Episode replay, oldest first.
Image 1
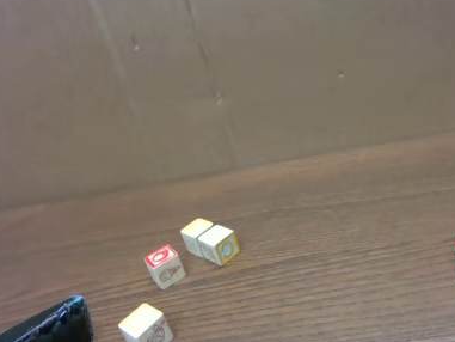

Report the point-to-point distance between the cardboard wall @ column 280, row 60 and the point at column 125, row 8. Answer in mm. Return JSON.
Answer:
{"answer_mm": 233}
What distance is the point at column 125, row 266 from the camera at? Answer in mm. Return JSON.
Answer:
{"answer_mm": 486}
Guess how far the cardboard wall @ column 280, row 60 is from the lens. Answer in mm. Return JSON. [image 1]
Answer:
{"answer_mm": 562}
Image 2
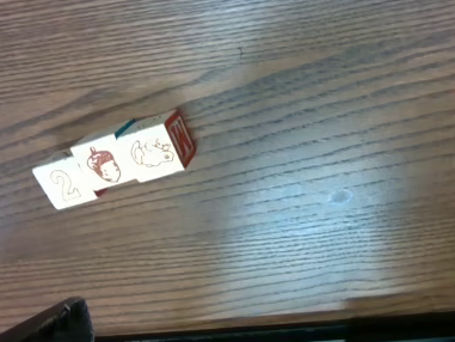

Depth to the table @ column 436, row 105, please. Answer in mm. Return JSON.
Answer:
{"answer_mm": 214}
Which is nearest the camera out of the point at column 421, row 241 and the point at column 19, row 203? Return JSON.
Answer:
{"answer": "point at column 421, row 241"}
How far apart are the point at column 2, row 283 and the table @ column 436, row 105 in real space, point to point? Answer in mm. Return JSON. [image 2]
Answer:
{"answer_mm": 352}
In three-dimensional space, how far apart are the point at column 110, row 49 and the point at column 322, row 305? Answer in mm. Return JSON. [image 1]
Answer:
{"answer_mm": 487}
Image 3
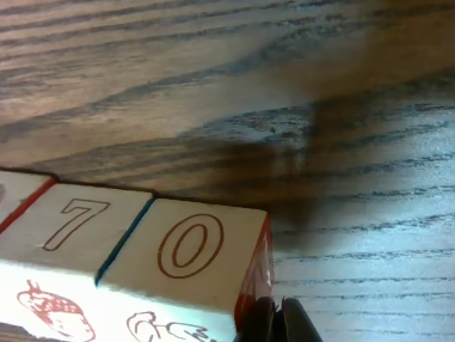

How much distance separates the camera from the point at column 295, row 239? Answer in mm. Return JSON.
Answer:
{"answer_mm": 99}
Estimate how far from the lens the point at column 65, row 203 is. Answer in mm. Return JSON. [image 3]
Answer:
{"answer_mm": 106}
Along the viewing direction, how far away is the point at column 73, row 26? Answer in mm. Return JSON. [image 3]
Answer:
{"answer_mm": 83}
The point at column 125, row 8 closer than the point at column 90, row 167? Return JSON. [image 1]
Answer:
{"answer": true}
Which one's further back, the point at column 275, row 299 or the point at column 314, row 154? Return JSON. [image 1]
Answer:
{"answer": "point at column 314, row 154"}
